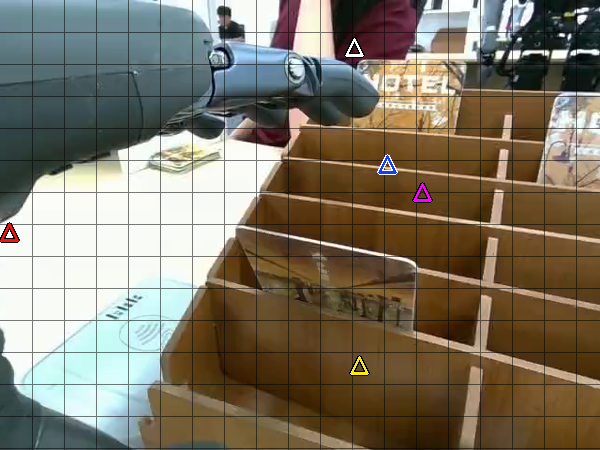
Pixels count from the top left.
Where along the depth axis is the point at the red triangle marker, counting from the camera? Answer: 15.6 inches
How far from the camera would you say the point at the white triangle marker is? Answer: 27.1 inches
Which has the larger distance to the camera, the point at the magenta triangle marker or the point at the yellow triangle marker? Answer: the point at the magenta triangle marker
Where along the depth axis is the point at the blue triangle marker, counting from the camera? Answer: 8.1 inches
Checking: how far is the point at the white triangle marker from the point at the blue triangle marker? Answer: 21.9 inches
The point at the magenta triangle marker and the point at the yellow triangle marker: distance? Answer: 3.2 inches
